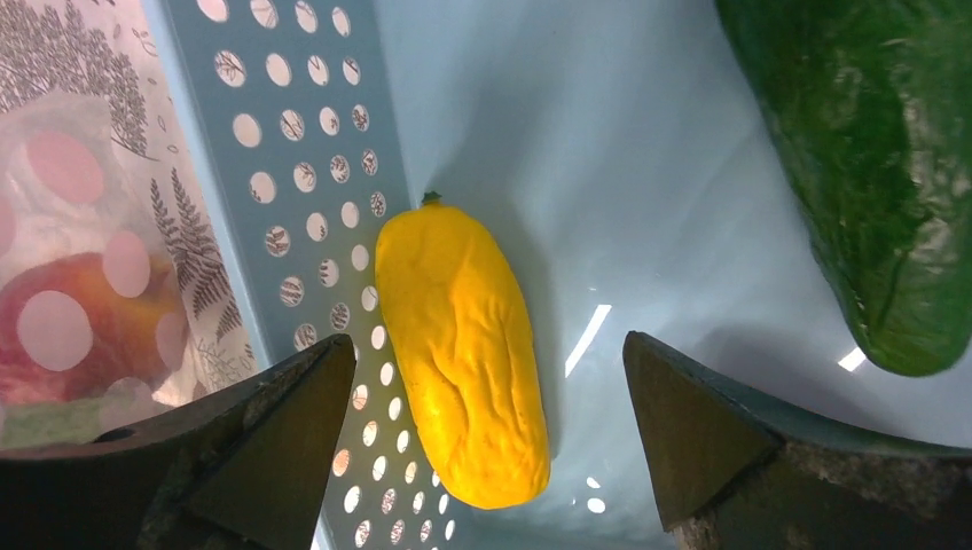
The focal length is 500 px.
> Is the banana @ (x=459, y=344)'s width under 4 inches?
yes
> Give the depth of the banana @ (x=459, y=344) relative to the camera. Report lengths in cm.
Maybe 15.7 centimeters.
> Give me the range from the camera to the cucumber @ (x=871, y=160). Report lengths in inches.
About 4.3 inches from the camera.
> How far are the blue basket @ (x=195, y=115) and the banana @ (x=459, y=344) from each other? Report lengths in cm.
Best guess: 9.4 centimeters.
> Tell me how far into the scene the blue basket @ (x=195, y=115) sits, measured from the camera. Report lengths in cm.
Looks like 11.5 centimeters.
